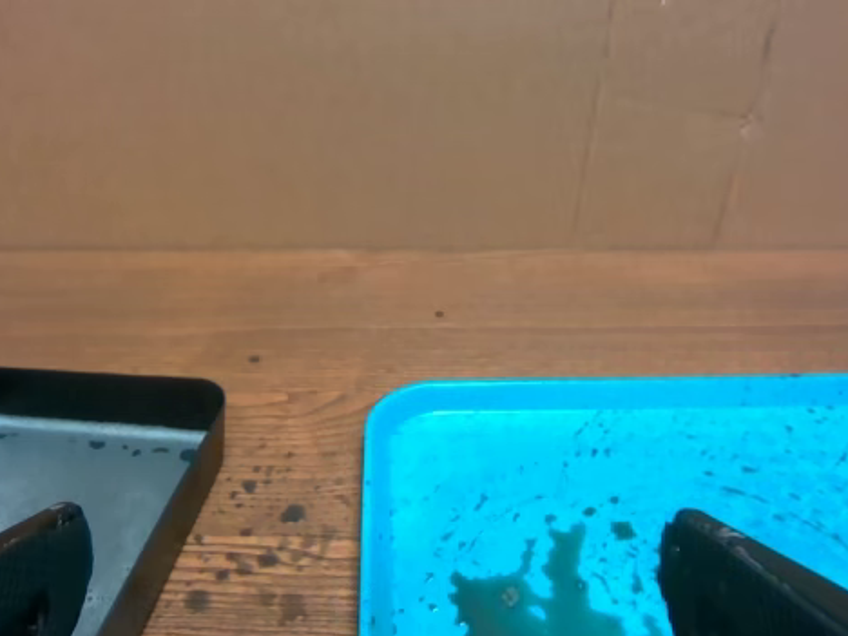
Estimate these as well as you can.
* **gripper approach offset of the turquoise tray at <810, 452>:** 201 millimeters
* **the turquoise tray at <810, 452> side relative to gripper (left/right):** Right
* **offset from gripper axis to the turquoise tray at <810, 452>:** 252 millimeters right, 141 millimeters down
